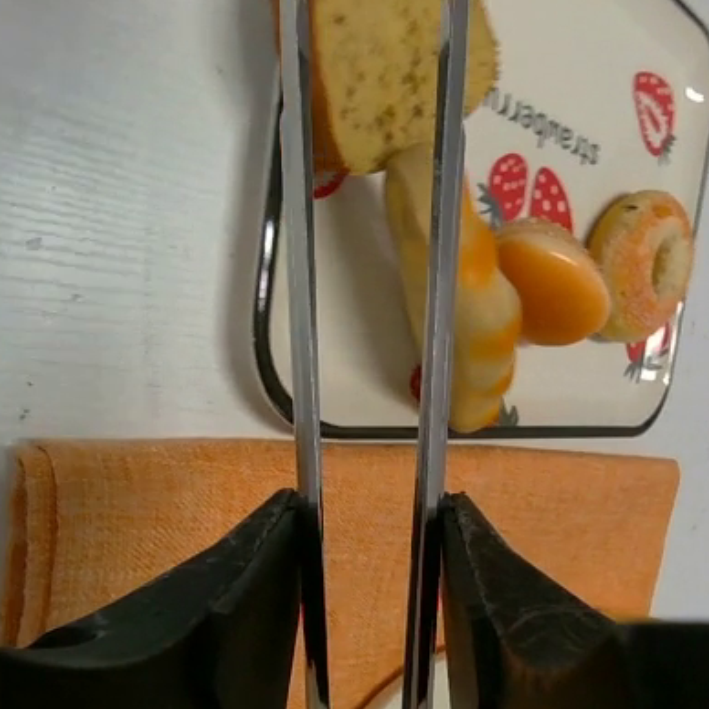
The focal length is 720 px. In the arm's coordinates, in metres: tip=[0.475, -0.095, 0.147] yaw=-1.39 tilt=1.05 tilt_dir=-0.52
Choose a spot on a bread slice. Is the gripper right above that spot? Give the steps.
Bread slice: pixel (377, 28)
Spot straight below the gripper: (115, 442)
Gap right in the image ~ 0.086 m
Gap up in the image ~ 0.136 m
Image right, in the arm's axes = (cos(yaw), sin(yaw)) = (cos(-1.39), sin(-1.39)) = (0.180, -0.984)
Image up, in the arm's axes = (-sin(yaw), cos(yaw)) = (0.984, 0.180)
Move = gap right * image right + gap up * image up = 0.086 * (0.180, -0.984) + 0.136 * (0.984, 0.180) = (0.149, -0.060) m
New position = tip + move = (0.475, -0.095) + (0.149, -0.060) = (0.624, -0.155) m
Distance to move = sqrt(0.149**2 + (-0.060)**2) = 0.161 m
Lined up (within 0.02 m)? 0.161 >= 0.02, so no
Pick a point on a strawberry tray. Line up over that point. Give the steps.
Strawberry tray: pixel (600, 110)
Spot straight below the gripper: (115, 442)
Gap right in the image ~ 0.298 m
Gap up in the image ~ 0.154 m
Image right, in the arm's axes = (cos(yaw), sin(yaw)) = (cos(-1.39), sin(-1.39)) = (0.180, -0.984)
Image up, in the arm's axes = (-sin(yaw), cos(yaw)) = (0.984, 0.180)
Move = gap right * image right + gap up * image up = 0.298 * (0.180, -0.984) + 0.154 * (0.984, 0.180) = (0.205, -0.266) m
New position = tip + move = (0.475, -0.095) + (0.205, -0.266) = (0.680, -0.361) m
Distance to move = sqrt(0.205**2 + (-0.266)**2) = 0.336 m
Lined up before the move (within 0.02 m)? 0.336 >= 0.02, so no
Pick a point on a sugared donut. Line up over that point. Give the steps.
Sugared donut: pixel (640, 242)
Spot straight below the gripper: (115, 442)
Gap right in the image ~ 0.301 m
Gap up in the image ~ 0.079 m
Image right, in the arm's axes = (cos(yaw), sin(yaw)) = (cos(-1.39), sin(-1.39)) = (0.180, -0.984)
Image up, in the arm's axes = (-sin(yaw), cos(yaw)) = (0.984, 0.180)
Move = gap right * image right + gap up * image up = 0.301 * (0.180, -0.984) + 0.079 * (0.984, 0.180) = (0.132, -0.282) m
New position = tip + move = (0.475, -0.095) + (0.132, -0.282) = (0.607, -0.377) m
Distance to move = sqrt(0.132**2 + (-0.282)**2) = 0.311 m
Lined up before the move (within 0.02 m)? 0.311 >= 0.02, so no
